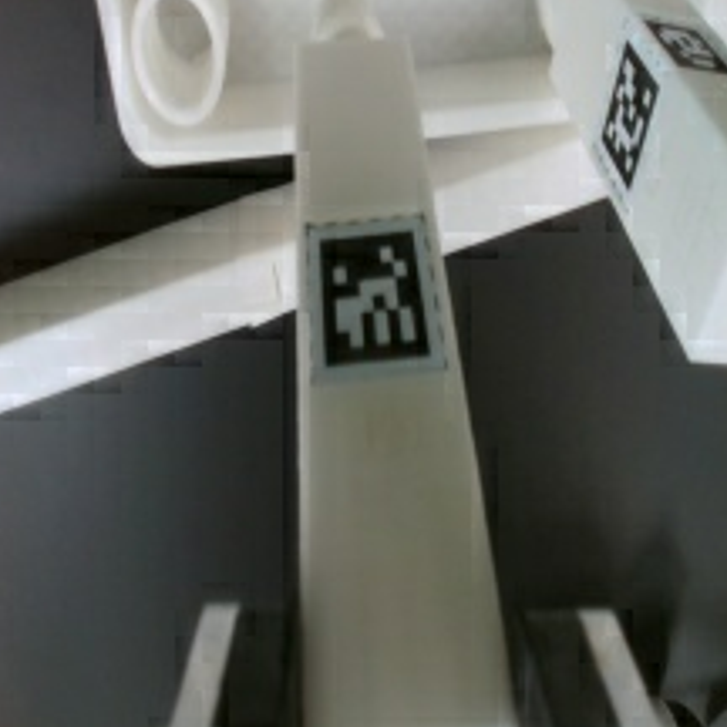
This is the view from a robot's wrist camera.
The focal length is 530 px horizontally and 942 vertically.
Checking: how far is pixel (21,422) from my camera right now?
It's about 0.292 m away.
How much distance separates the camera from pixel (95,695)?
0.389 m, roughly.
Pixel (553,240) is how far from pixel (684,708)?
Close to 0.353 m.
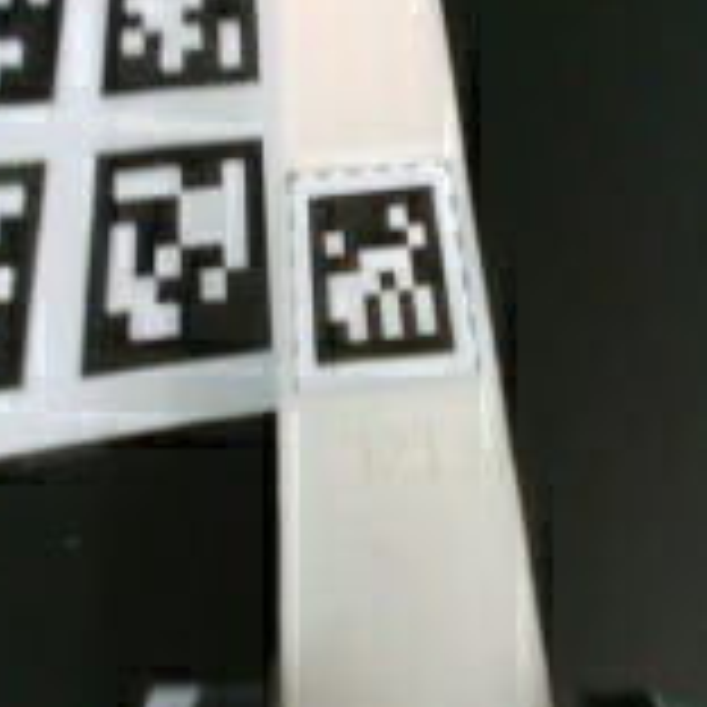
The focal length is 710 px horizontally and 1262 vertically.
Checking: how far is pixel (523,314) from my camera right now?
It's about 0.193 m away.
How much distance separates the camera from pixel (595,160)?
0.216 m, roughly.
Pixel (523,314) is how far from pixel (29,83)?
Close to 0.154 m.
